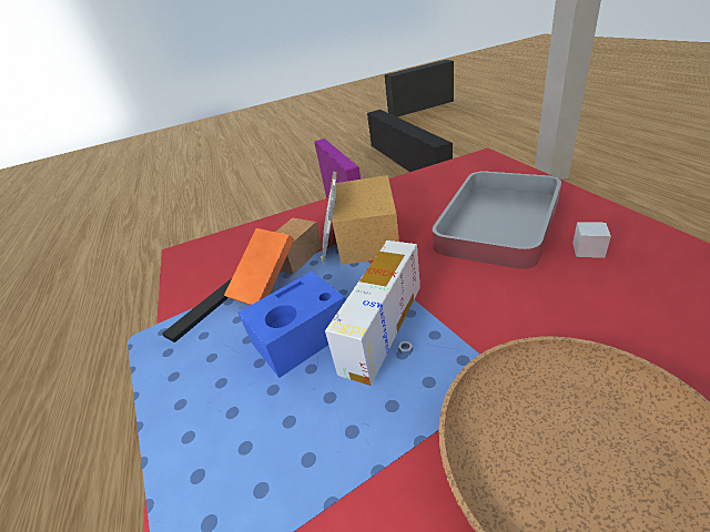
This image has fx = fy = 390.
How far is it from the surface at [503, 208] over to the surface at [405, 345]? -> Approx. 11.8 in
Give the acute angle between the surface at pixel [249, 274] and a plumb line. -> Approx. 59 deg
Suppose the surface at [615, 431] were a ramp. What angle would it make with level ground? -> Approx. 0 deg
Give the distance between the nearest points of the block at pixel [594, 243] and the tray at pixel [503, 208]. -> Approx. 1.2 in
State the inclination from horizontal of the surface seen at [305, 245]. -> Approx. 90 deg
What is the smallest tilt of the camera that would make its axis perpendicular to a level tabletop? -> Approx. 54 deg
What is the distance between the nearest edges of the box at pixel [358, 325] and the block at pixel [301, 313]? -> Approx. 0.5 in
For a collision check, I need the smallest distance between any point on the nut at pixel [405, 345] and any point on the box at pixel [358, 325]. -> Approx. 0.4 in
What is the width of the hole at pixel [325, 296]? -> Approx. 0.5 in
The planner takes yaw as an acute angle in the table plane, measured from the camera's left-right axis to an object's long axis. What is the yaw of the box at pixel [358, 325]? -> Approx. 64 deg
